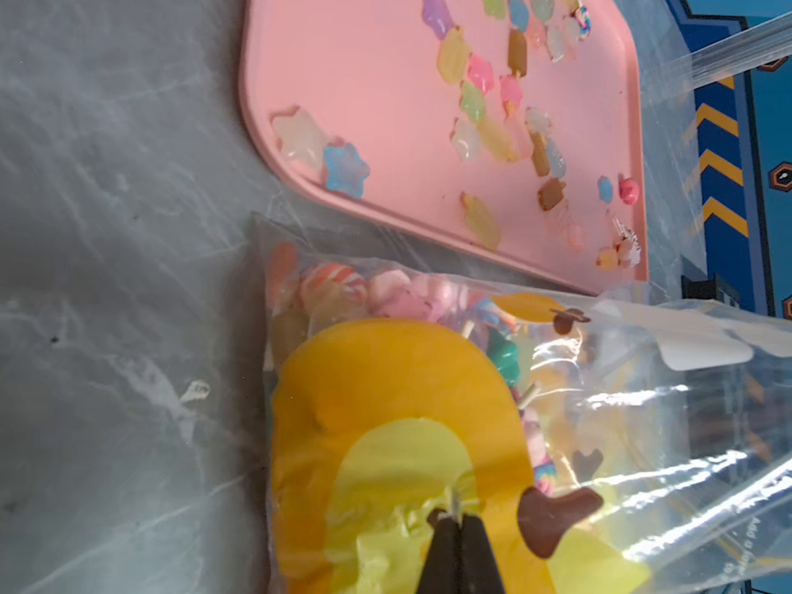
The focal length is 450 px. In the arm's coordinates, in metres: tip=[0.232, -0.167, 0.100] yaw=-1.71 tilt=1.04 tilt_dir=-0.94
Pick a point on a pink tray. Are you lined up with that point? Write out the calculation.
Pink tray: pixel (341, 45)
Going straight down, the gripper lands at: (396, 520)
Error right in the image ≈ 0.017 m (measured parallel to the ground, though from here the point appears left of the landing spot)
Error up in the image ≈ 0.160 m
Image right, in the arm's axes = (cos(yaw), sin(yaw)) = (cos(-1.71), sin(-1.71)) = (-0.139, -0.990)
Image up, in the arm's axes = (-sin(yaw), cos(yaw)) = (0.990, -0.139)
Move = error right · image right + error up · image up = 0.017 · (-0.139, -0.990) + 0.160 · (0.990, -0.139) = (0.156, -0.039) m
Target = tip + move = (0.232, -0.167) + (0.156, -0.039) = (0.388, -0.206) m
Distance to move = √(0.156² + (-0.039)²) = 0.161 m
Lined up (within 0.02 m)? 0.161 ≥ 0.02, so no
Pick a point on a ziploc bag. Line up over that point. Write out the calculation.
Ziploc bag: pixel (681, 459)
Going straight down, the gripper lands at: (396, 520)
Error right in the image ≈ 0.075 m
Error up in the image ≈ 0.008 m
Image right, in the arm's axes = (cos(yaw), sin(yaw)) = (cos(-1.71), sin(-1.71)) = (-0.139, -0.990)
Image up, in the arm's axes = (-sin(yaw), cos(yaw)) = (0.990, -0.139)
Move = error right · image right + error up · image up = 0.075 · (-0.139, -0.990) + 0.008 · (0.990, -0.139) = (-0.003, -0.075) m
Target = tip + move = (0.232, -0.167) + (-0.003, -0.075) = (0.229, -0.242) m
Distance to move = √((-0.003)² + (-0.075)²) = 0.075 m
Already lined up (within 0.02 m)? 0.075 ≥ 0.02, so no
